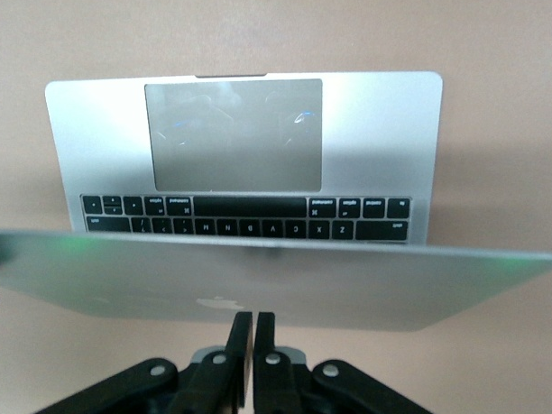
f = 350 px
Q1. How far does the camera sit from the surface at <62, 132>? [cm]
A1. 28.6 cm.

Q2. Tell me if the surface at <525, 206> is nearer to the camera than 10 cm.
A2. Nope.

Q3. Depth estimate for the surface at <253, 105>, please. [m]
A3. 0.262 m.

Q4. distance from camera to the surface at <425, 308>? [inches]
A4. 8.7 in.

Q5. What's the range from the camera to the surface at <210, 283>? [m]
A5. 0.194 m.

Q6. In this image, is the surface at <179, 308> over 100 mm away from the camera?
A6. Yep.

